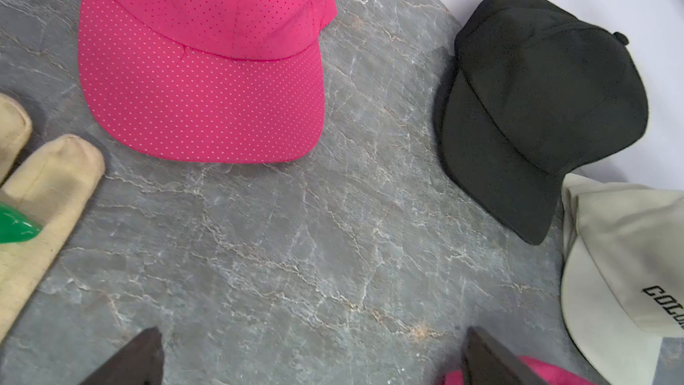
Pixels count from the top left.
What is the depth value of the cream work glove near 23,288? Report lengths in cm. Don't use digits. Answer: Fifteen centimetres
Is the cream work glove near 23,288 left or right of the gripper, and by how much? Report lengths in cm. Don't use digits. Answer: Left: fourteen centimetres
